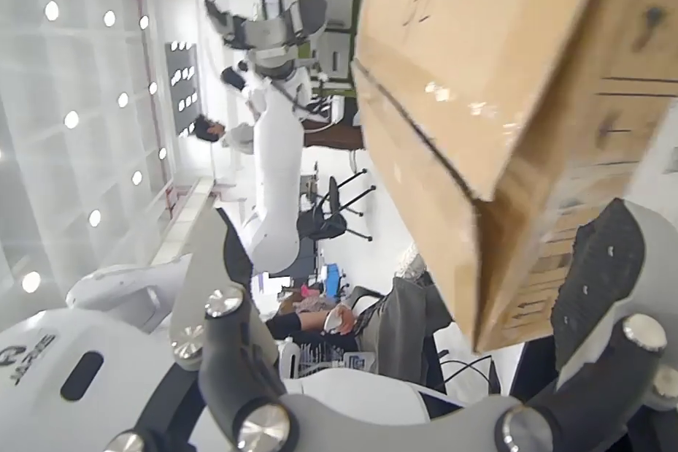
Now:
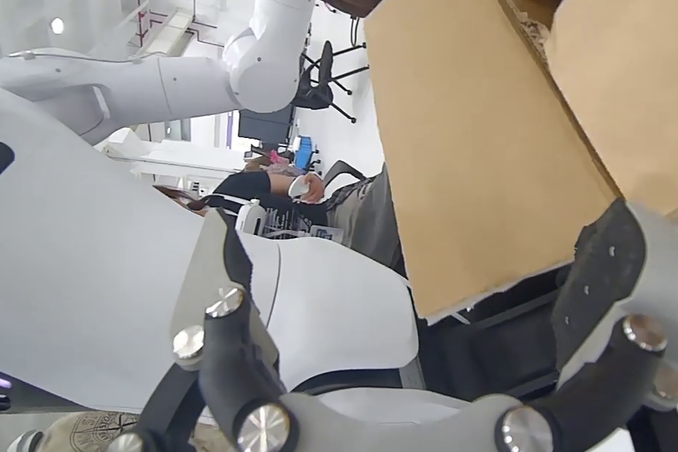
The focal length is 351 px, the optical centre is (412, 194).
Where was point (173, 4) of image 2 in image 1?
[195, 176]
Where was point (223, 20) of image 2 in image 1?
[241, 177]
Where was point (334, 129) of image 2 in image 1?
[355, 250]
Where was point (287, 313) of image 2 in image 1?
hidden
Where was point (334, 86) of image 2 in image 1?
[346, 213]
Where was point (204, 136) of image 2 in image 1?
hidden
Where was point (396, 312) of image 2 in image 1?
[410, 418]
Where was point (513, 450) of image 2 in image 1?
on the gripper
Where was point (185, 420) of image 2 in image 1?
on the gripper
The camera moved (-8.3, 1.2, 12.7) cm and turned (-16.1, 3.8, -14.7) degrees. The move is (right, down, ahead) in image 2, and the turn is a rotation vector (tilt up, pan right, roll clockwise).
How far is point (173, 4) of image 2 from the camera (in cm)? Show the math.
Same point in image 1: (195, 176)
Lens distortion: too large to triangulate
Estimated depth ≈ 519.2 cm
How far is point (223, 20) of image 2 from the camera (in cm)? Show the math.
Same point in image 1: (241, 177)
Lens distortion: small
Without the rotation = (241, 177) rotated by (16.1, -3.8, 14.7) degrees = (222, 20)
Shift in x = 222 - 223 = -1 px, too small to triangulate
Estimated depth ≈ 519.8 cm
